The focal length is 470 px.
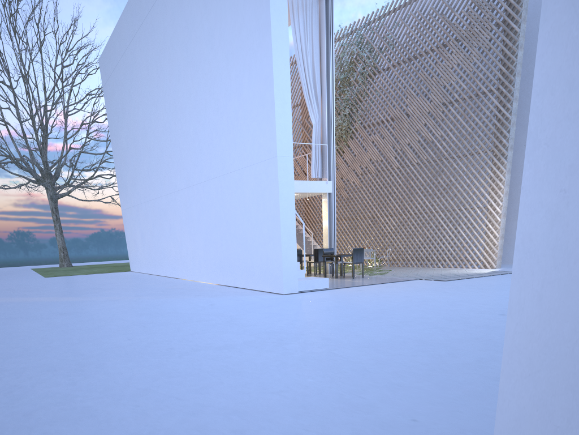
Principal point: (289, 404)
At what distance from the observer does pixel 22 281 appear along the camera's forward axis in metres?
9.76

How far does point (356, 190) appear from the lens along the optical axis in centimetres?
908

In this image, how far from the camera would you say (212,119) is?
585 centimetres

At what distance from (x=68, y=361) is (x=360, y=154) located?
26.4ft

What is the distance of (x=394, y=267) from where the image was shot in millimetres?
8597

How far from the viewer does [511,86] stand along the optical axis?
6.43 m

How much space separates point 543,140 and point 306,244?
33.5ft

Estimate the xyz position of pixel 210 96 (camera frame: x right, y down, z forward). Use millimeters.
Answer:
(-986, -3829, 5777)

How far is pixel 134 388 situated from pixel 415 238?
7418mm

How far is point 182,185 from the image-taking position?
23.7ft

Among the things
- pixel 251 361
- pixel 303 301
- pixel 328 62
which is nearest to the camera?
pixel 251 361

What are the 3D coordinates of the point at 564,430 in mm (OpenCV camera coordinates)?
(385, 36, 652)

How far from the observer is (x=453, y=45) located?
273 inches

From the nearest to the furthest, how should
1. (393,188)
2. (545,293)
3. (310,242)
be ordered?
1. (545,293)
2. (393,188)
3. (310,242)

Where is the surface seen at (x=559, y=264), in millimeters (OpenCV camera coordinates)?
(354, -183, 610)

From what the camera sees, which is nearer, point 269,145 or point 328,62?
point 269,145

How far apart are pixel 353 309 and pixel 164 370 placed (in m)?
2.12

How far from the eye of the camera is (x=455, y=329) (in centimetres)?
299

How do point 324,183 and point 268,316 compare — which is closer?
point 268,316

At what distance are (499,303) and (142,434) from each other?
3.42m

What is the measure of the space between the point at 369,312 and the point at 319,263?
421cm

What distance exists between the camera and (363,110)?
28.1ft

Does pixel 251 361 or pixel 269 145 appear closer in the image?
pixel 251 361
